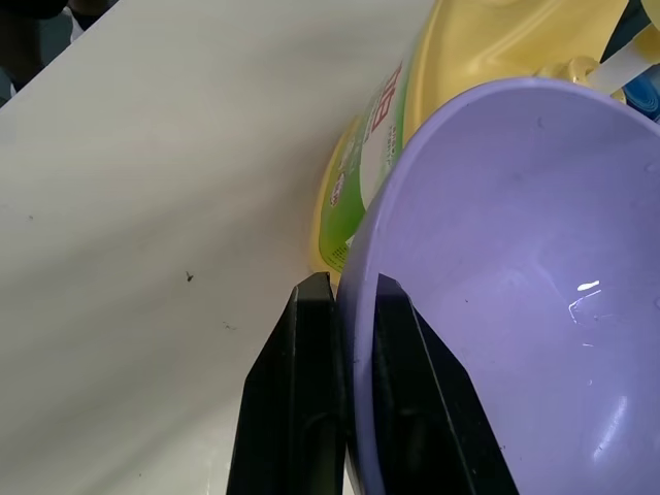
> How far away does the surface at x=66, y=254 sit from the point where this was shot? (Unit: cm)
I'd say 25.4 cm.
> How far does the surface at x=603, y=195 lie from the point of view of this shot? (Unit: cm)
Approximately 13.4 cm.
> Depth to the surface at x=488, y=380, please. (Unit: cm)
Its depth is about 13.2 cm.
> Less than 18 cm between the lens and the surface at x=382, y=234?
Yes
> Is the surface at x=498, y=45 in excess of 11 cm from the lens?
Yes
